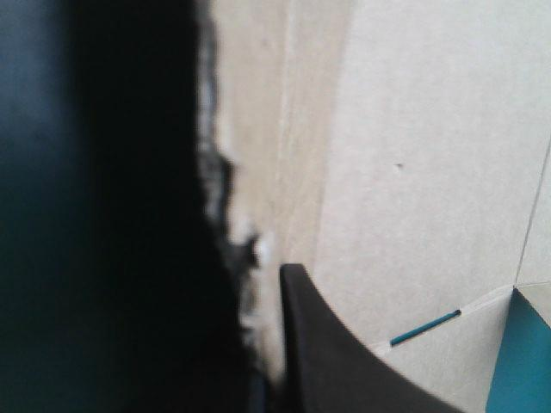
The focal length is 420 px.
When you look at this photo, can you tell me which of the two, the spot at pixel (74, 379) or the spot at pixel (372, 306), is positioned farther away from the camera that took it?
Answer:
spot at pixel (372, 306)
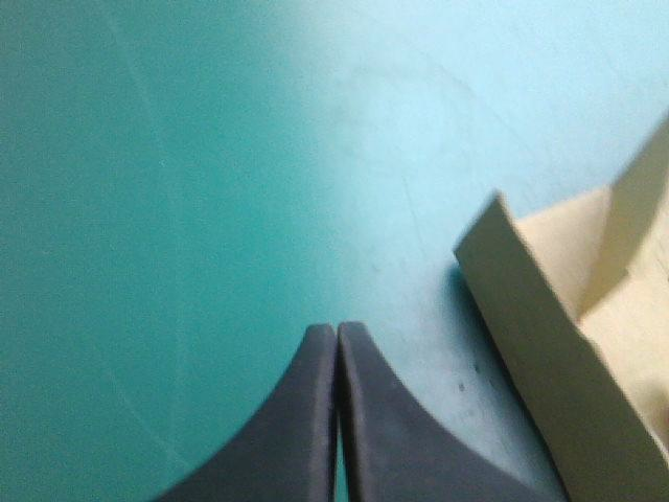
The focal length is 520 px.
When you look at this photo, can you tell me which of the two, the spot at pixel (17, 101) or the spot at pixel (665, 271), is positioned farther away from the camera that took it?
Answer:
spot at pixel (17, 101)
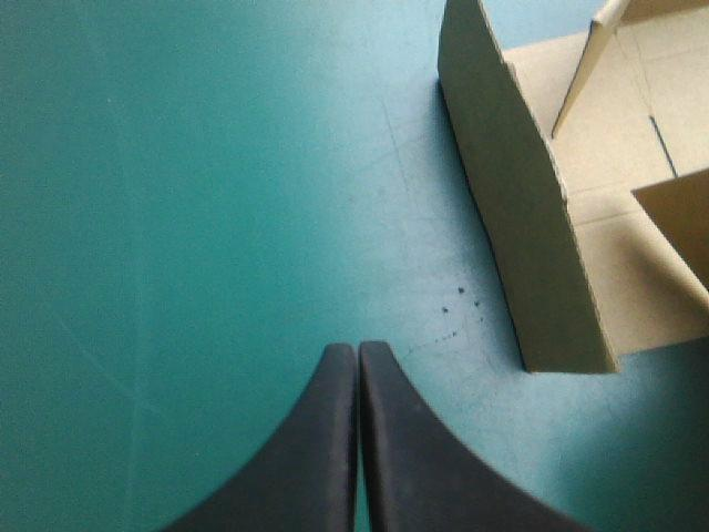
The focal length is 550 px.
When you look at this photo, can you tell me which of the two, the spot at pixel (235, 375) or the spot at pixel (193, 54), is positioned farther away from the camera that took it?
Answer:
spot at pixel (193, 54)
